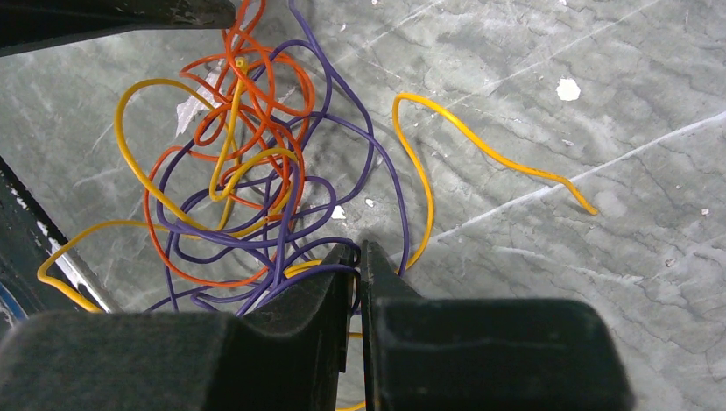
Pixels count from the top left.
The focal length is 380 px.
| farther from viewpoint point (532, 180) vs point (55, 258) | Point (55, 258). |
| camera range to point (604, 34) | 4.6 inches. |
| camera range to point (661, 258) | 4.6 inches. |
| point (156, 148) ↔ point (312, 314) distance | 6.0 inches. |
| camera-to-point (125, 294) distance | 8.3 inches. |
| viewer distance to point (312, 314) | 3.0 inches. |
